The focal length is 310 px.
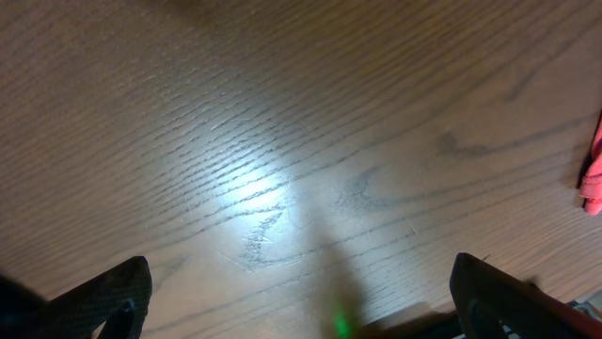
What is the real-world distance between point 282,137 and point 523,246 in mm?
248

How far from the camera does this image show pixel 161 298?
24.9 centimetres

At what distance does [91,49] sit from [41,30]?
23 mm

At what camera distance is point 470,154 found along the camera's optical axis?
22.4 centimetres

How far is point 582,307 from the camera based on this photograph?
1.071ft

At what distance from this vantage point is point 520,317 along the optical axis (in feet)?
0.214

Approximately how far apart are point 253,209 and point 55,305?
0.518 feet

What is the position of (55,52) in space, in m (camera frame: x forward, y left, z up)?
(0.161, 0.129, 0.062)

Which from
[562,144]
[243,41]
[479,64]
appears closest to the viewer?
[243,41]

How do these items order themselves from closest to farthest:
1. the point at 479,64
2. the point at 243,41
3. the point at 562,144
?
1. the point at 243,41
2. the point at 479,64
3. the point at 562,144

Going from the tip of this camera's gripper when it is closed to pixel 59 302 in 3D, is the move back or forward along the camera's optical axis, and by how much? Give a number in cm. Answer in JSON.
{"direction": "back", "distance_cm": 2.9}

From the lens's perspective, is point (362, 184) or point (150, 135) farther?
point (362, 184)

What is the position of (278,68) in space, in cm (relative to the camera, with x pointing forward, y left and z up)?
(18.0, 1.1, 5.9)

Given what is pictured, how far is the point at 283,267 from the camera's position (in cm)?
25.1

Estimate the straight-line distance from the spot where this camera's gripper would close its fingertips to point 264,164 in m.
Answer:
0.120

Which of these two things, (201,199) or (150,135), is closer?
(150,135)

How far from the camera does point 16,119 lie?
173 mm

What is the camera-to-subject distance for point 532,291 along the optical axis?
71mm

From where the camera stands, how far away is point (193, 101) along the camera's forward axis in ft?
0.596

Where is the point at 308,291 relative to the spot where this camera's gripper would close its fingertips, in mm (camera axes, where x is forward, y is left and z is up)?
(172, -9, -73)

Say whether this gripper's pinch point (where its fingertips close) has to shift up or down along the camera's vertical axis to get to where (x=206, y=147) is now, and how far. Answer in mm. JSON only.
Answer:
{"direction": "up", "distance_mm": 48}

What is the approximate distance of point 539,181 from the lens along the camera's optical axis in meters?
0.245

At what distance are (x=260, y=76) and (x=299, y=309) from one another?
207 mm

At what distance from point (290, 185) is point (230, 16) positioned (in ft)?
0.368

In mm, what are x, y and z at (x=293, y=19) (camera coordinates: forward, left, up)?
(169, 3, 83)

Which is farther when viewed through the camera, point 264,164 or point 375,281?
point 375,281

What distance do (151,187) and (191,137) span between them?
0.046 metres
